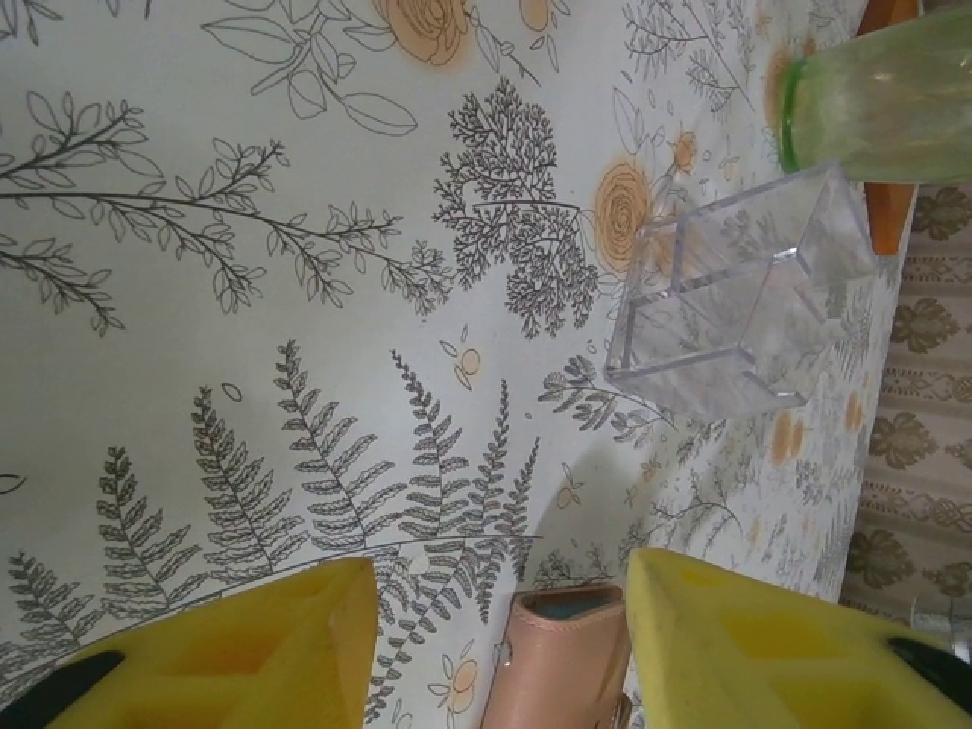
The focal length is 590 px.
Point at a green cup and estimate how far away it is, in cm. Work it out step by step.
Pixel: (896, 91)
Edges: (872, 32), (872, 181)
Span in the image = 181 - 32 = 149 px
Real span ≈ 7.1 cm
Distance = focal length * real span / span in the image = 590 * 7.1 / 149 = 28.1 cm
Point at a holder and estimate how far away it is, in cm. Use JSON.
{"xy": [570, 653], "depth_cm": 18.7}
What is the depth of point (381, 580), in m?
0.155
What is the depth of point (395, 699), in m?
0.164
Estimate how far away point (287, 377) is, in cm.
12.7
